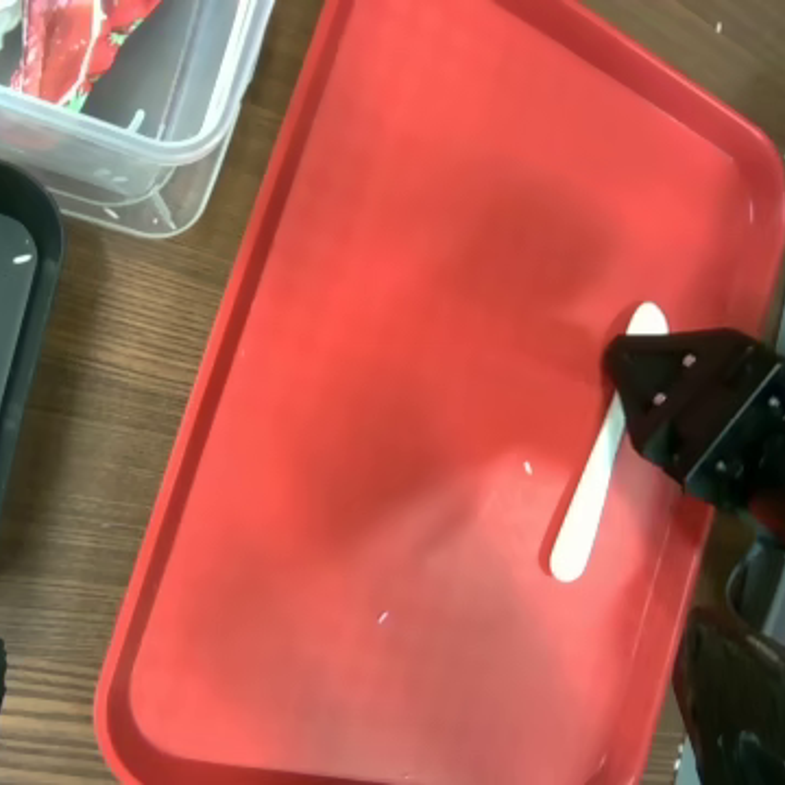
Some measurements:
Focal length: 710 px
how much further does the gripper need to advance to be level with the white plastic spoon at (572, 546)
0.227 m.

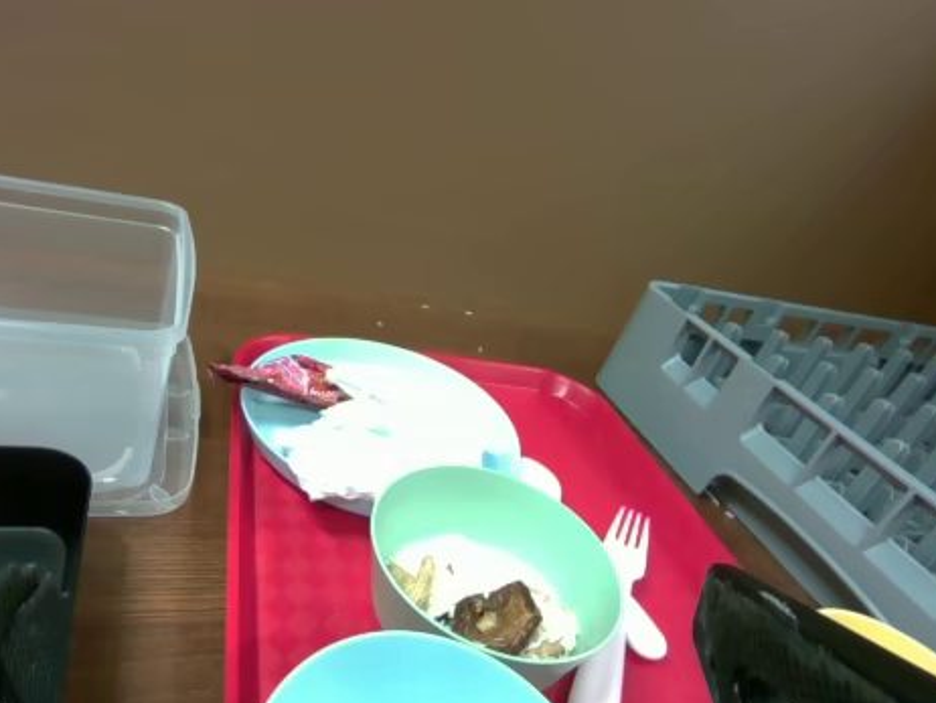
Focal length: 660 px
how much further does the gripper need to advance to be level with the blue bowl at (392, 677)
0.099 m.

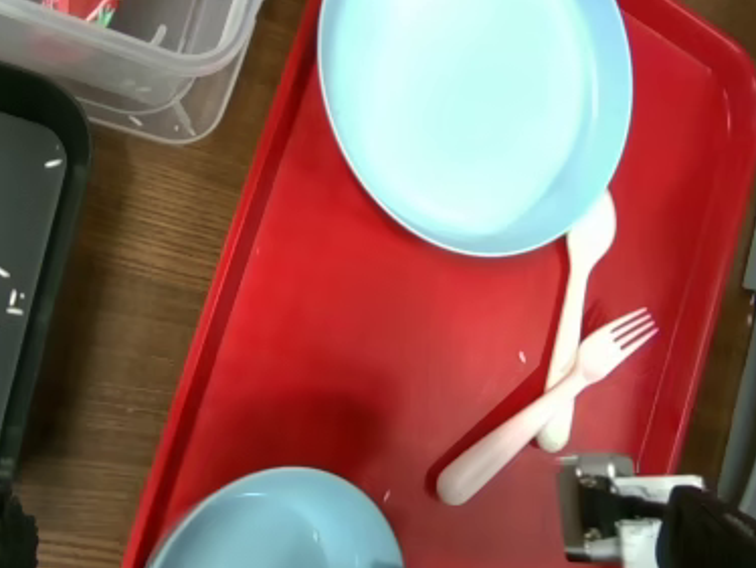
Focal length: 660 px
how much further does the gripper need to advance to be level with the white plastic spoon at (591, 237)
0.273 m.

